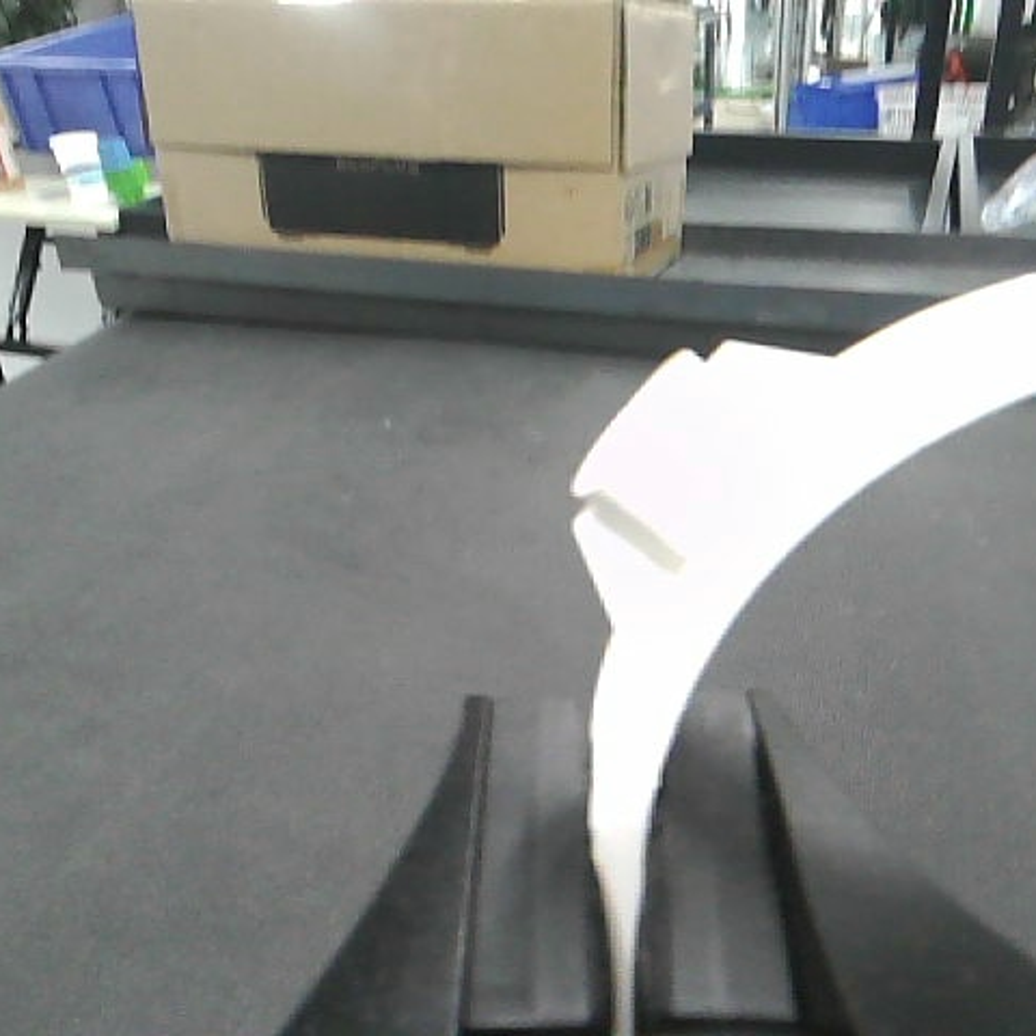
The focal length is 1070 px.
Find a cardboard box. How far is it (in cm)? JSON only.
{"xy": [404, 74], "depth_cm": 91.2}
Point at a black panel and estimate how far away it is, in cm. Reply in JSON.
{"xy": [383, 199], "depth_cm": 96.5}
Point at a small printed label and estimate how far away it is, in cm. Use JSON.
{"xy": [642, 210], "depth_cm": 96.8}
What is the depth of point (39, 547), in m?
0.720
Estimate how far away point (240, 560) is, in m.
0.699
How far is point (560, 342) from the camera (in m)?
0.965
